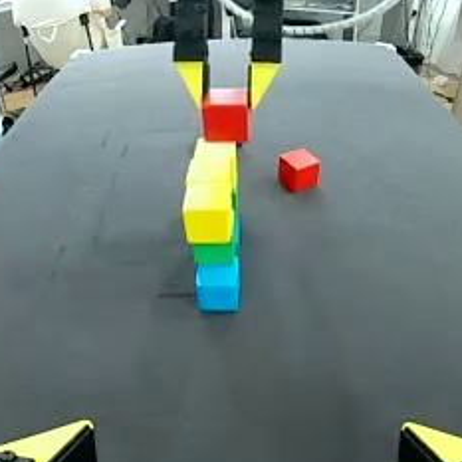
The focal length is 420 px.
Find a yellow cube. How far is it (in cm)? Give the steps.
Position in the image: (207, 203)
Opposite edges: (209, 183), (209, 242)
Size in pixels = 242 - 183 = 59 px
True size ≈ 4.2 cm
Depth = focal length · true size / size in pixels = 420 · 4.2 / 59 = 29.9 cm
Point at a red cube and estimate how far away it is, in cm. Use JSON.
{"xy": [229, 117], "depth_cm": 27.4}
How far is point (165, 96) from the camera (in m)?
0.589
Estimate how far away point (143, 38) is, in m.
2.543
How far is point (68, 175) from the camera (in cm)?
45.6
